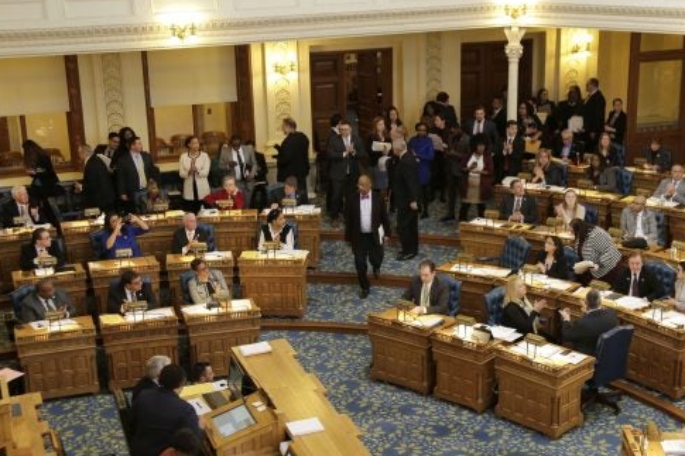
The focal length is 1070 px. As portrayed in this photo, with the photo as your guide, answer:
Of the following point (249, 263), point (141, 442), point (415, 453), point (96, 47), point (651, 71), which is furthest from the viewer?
point (651, 71)

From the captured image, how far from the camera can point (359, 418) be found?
431 inches

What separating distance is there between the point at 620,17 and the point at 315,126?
6.31 meters

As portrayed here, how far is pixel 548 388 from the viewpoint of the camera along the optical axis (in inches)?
402

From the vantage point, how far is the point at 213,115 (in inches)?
801

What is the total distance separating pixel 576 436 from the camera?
10354mm

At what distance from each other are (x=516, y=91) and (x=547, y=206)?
387 cm

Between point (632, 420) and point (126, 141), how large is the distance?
868cm

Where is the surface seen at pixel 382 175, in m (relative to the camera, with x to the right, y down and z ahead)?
(0.60, -0.79, 16.17)

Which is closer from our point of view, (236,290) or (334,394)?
(334,394)

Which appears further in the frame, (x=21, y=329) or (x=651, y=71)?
(x=651, y=71)

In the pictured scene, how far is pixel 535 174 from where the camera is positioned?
16461 mm

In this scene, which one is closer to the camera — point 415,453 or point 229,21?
point 415,453

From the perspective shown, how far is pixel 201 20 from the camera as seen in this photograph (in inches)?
673

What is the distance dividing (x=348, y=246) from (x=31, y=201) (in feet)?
15.0

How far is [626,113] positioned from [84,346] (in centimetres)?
1259

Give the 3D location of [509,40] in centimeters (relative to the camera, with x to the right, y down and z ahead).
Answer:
(298, -336, 1907)

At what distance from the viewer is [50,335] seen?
11.4 meters

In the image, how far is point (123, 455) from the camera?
404 inches

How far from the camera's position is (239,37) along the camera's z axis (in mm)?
17353

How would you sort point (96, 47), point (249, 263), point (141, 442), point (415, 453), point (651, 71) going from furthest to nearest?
point (651, 71), point (96, 47), point (249, 263), point (415, 453), point (141, 442)

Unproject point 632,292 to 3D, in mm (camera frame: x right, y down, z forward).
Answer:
(3308, 742, 12064)

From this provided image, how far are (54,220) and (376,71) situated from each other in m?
8.15
